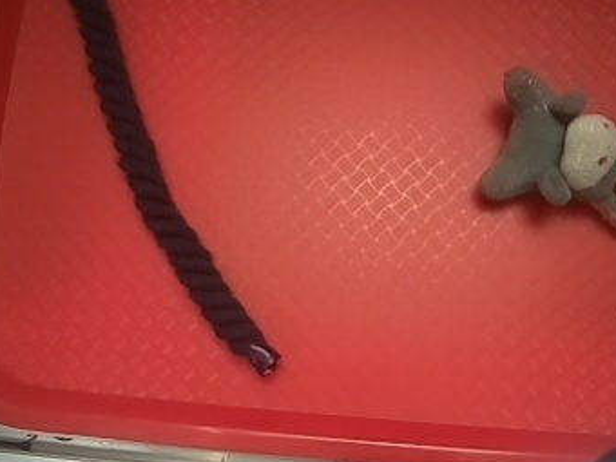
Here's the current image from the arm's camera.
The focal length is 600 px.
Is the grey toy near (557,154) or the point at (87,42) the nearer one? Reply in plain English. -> I'd say the grey toy near (557,154).
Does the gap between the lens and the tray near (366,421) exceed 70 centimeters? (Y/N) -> N.
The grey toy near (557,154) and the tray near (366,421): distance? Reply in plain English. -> About 15.3 centimeters.
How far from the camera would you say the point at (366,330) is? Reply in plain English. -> About 28.7 centimeters.
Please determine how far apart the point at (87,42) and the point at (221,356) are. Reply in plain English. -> Roughly 17.7 centimeters.
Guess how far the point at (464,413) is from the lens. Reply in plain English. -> Somewhere near 27.7 centimeters.
